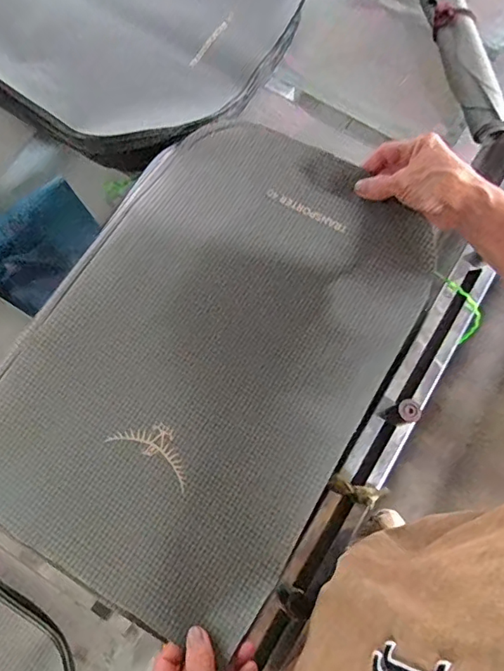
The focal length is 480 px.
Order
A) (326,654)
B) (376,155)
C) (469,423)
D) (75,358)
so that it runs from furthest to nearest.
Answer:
1. (469,423)
2. (376,155)
3. (75,358)
4. (326,654)

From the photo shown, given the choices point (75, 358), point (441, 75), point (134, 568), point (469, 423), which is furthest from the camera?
point (469, 423)

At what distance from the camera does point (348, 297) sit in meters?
0.545

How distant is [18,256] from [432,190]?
1.530 feet

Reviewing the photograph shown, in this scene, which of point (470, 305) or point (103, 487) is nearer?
point (103, 487)

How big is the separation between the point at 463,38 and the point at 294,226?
1.301ft

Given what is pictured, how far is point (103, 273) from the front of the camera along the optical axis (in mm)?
511

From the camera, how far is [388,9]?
77.8 centimetres

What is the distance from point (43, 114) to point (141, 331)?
314 millimetres

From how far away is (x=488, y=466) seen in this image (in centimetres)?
129.5

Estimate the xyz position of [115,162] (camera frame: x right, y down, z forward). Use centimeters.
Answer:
(-17.4, -21.6, 61.4)

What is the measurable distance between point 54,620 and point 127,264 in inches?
15.06

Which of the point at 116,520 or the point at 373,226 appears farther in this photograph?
the point at 373,226

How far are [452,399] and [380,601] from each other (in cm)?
115.8

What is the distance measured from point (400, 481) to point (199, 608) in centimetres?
95.6

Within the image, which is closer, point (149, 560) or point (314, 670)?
point (314, 670)

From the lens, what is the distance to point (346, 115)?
0.726m

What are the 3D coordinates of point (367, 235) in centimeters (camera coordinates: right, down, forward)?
(12.3, -10.6, 55.1)

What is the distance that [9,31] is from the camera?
622 mm

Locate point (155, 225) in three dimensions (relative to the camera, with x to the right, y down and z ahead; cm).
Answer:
(-10.9, -12.0, 53.6)

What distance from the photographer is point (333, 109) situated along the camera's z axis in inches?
28.79

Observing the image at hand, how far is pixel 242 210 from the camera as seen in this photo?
559 mm

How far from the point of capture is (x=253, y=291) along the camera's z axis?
0.542 meters
